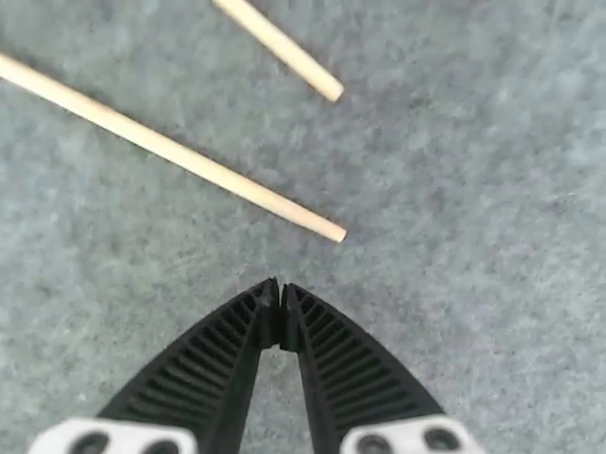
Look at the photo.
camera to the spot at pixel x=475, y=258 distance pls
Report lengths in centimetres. 14.5
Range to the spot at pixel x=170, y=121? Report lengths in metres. 0.126
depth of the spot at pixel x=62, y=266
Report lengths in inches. 5.1
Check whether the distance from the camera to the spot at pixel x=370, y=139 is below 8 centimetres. No
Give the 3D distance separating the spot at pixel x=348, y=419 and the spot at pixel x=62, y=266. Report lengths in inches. 3.8
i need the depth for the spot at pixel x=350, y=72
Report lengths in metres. 0.129
